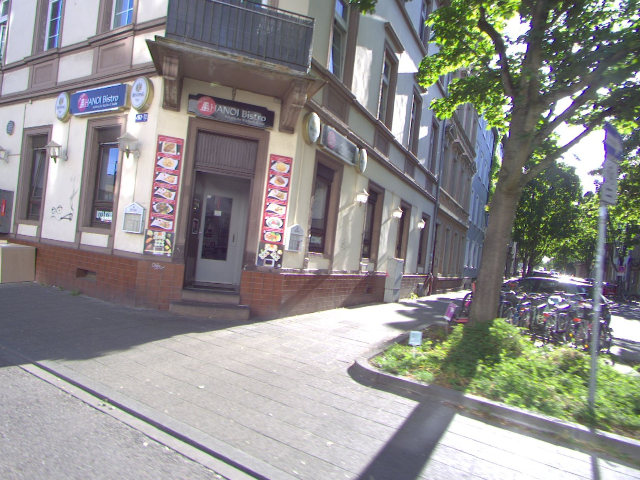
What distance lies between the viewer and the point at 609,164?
4026 mm

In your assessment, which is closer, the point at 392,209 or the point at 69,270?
the point at 69,270

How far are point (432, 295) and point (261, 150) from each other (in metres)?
13.8

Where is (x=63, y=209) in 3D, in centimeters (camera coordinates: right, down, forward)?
(-555, -63, 832)

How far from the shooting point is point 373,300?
472 inches

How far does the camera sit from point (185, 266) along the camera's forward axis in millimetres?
7079

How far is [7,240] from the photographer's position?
30.4 feet

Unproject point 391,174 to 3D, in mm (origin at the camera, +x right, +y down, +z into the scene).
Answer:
(2278, -1998, 12776)

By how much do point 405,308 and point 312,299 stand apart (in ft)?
14.6

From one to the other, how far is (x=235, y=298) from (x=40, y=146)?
6241 millimetres

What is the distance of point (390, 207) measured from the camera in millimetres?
12930

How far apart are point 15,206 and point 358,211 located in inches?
338

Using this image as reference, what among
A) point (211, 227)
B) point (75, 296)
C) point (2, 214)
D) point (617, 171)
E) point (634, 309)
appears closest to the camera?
point (617, 171)

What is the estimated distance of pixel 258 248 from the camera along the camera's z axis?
7.60 metres

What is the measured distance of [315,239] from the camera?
30.9ft

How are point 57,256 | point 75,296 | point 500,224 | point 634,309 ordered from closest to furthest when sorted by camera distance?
point 500,224 → point 75,296 → point 57,256 → point 634,309

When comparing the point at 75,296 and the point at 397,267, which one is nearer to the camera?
the point at 75,296

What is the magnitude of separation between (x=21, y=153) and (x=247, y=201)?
18.8 feet

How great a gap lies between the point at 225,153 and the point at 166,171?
3.68ft

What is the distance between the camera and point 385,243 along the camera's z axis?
12.9m

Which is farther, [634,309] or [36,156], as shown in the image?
[634,309]

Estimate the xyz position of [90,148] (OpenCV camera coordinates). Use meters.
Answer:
(-4.73, -1.82, 7.97)

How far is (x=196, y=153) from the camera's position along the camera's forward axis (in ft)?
24.0
